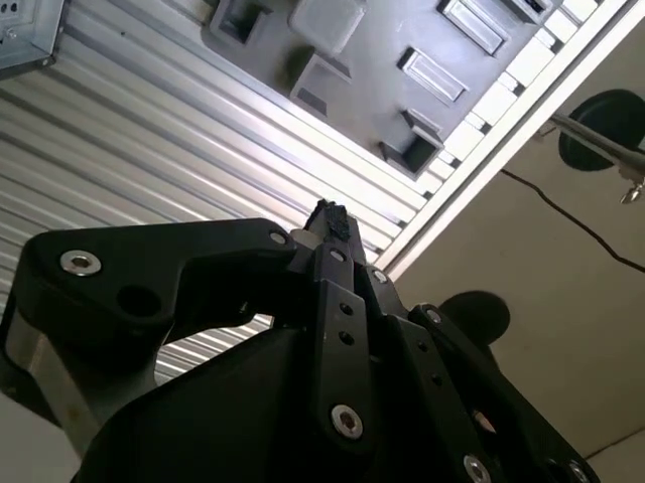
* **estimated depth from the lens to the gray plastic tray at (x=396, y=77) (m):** 0.322
